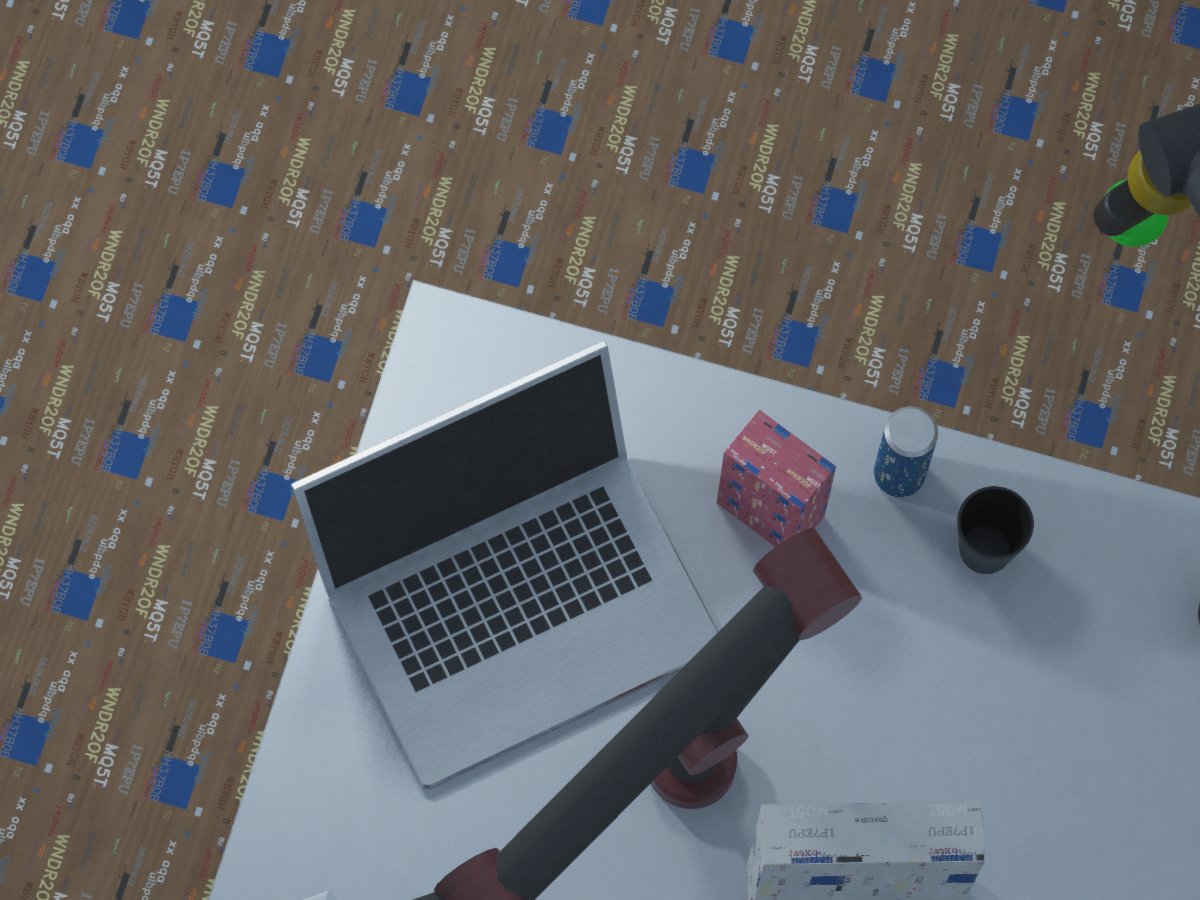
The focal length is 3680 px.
### How far is the box at 774,481 from me, looking through this camera?
approximately 11.7 feet

### Pick the farther one: the point at 359,414 or the laptop at 502,568.
the point at 359,414

### Compute the depth of the cup at 993,528 in camera coordinates.
approximately 12.2 feet

### how far the laptop at 502,568 from the cup at 993,528
approximately 1.6 feet

### How far into the scene is the point at 624,323, counting from the camera?
approximately 14.8 feet

